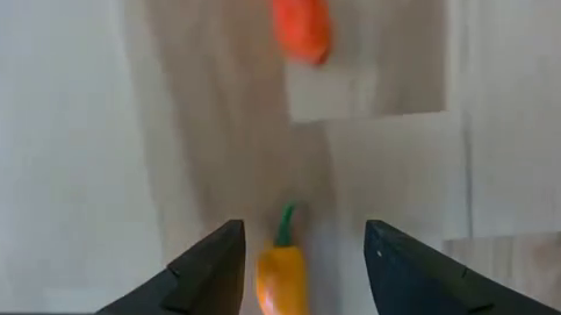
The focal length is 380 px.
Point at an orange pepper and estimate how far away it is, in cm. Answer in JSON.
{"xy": [285, 306], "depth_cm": 11.1}
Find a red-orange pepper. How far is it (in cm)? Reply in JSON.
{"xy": [296, 8], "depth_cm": 9.7}
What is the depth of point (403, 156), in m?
0.11
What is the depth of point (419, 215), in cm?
11.5
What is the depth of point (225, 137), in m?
0.11
